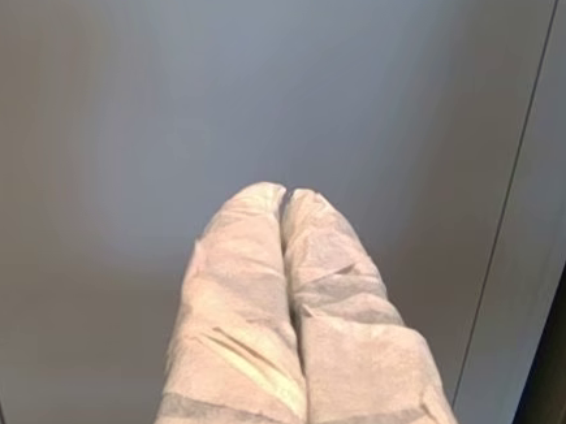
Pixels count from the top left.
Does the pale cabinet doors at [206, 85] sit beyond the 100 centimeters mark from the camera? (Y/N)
N
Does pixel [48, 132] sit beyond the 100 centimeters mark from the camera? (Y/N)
N
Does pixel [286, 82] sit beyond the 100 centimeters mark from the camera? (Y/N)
N
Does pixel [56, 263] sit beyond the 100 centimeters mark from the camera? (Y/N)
N
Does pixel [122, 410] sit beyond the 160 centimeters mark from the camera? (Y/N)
N
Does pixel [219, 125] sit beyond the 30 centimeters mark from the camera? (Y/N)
Y
